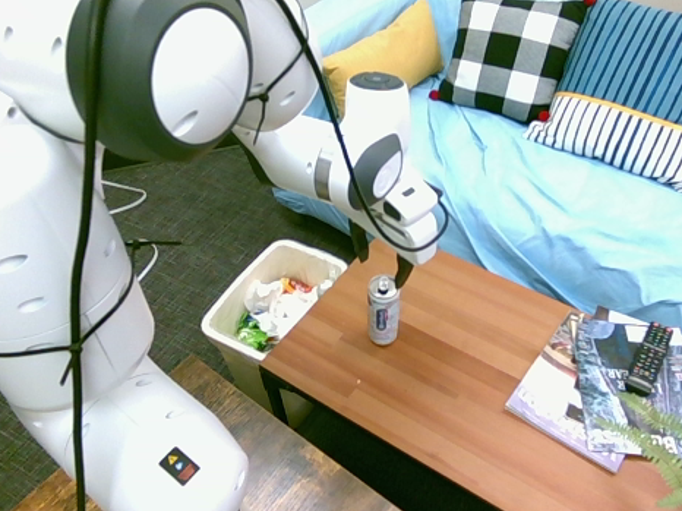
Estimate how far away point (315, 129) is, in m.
0.69
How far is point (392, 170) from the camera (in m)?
0.71
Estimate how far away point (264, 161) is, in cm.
69.8
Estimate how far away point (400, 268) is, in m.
0.89
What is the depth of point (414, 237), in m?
0.79
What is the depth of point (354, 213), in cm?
89.4
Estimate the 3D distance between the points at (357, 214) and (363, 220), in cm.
1.4
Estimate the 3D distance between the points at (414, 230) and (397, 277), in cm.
14.5
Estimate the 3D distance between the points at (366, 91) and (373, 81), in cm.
2.2
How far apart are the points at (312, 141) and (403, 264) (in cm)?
27.1
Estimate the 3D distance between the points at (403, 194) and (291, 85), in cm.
34.2
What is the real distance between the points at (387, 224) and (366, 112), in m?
0.20
